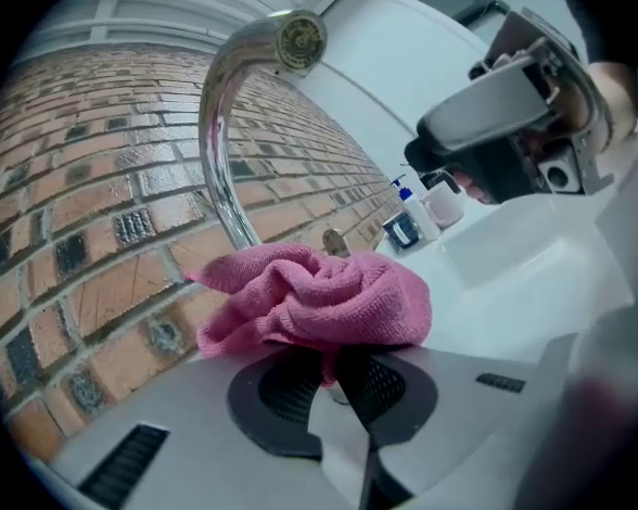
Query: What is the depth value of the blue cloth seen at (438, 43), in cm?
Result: There isn't a blue cloth in this view.
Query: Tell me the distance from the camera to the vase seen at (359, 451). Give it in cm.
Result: I can't see the vase here.
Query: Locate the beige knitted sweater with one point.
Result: I don't see any beige knitted sweater in this image.
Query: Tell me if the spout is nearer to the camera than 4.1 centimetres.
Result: no
